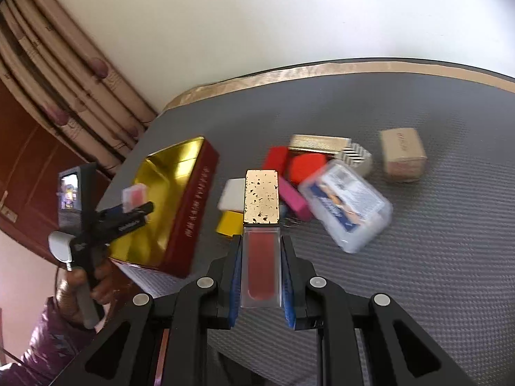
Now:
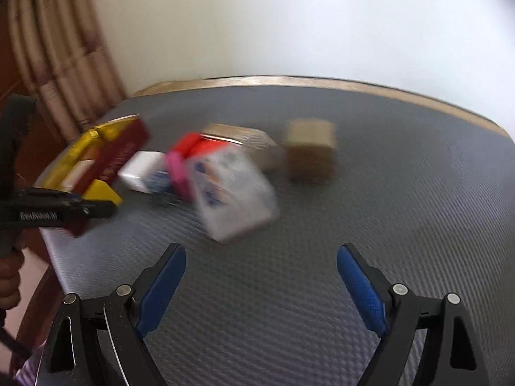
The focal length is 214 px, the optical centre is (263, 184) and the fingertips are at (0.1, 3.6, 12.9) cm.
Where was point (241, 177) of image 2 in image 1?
[363, 197]
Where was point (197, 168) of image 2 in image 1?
[318, 194]
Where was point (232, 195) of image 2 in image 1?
[362, 216]
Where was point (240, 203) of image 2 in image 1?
[369, 222]
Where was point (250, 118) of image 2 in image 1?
[318, 119]
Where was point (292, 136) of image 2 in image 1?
[388, 149]
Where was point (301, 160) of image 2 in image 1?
[401, 170]
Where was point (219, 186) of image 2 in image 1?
[347, 209]
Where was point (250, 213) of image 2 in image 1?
[374, 227]
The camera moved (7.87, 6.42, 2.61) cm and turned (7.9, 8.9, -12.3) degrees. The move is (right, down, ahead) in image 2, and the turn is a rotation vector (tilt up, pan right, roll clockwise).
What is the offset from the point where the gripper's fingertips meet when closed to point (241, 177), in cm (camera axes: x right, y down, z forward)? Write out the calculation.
Same point in image 1: (363, 197)
Lens distortion: too large to triangulate
Estimated depth ≈ 18.6 cm
Right of the camera = (x - centre x) * depth / focal length = (241 - 263) * 18.6 / 214 = -1.9 cm
Down from the camera = (y - centre y) * depth / focal length = (177 - 184) * 18.6 / 214 = -0.6 cm
Offset = (right, down, depth) - fingertips = (-1.9, -0.6, 18.6) - (0.1, 3.6, 12.9) = (-2.0, -4.2, 5.7) cm
Would the fingertips close on that exact spot? no
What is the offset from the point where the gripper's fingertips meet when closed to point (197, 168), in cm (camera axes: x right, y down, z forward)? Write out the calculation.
Same point in image 1: (318, 194)
Lens distortion: small
With the camera's turn undone = (318, 194) rotated by (-7.9, -8.9, 12.3) degrees = (278, 231)
Disparity in x = 278 - 197 = 81 px
Pixels from centre = 278 - 263 = 15 px
Depth = (focal length * move right - pixels from centre * move ahead) / disparity = (214 * 7.87 - 15 * 2.61) / 81 = (1684.18 - 39.15) / 81 = 1645.03 / 81 = 20.3 cm
Right of the camera ≈ -6.5 cm
Down from the camera ≈ -1.5 cm
Offset = (right, down, depth) - fingertips = (-6.5, -1.5, 20.3) - (0.1, 3.6, 12.9) = (-6.6, -5.1, 7.4) cm
Would the fingertips close on that exact spot? no
